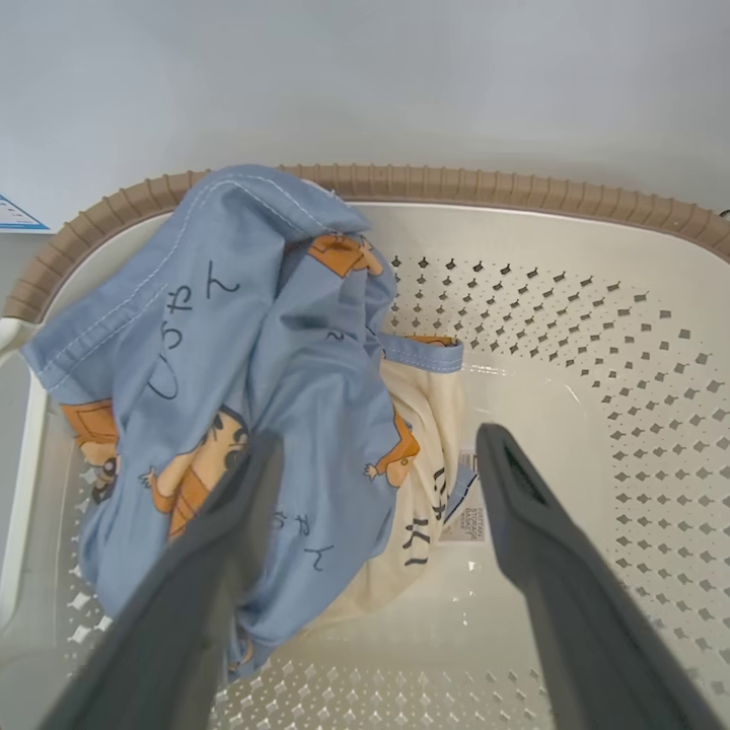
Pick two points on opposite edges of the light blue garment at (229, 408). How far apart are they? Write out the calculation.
Real span ~ 13.2 cm
Edges: (110, 278), (367, 558)
Span in pixels = sqrt((367 - 110)**2 + (558 - 278)**2) = 380 px
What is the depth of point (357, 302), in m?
0.16
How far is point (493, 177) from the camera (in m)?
0.17
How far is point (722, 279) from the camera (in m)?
0.18
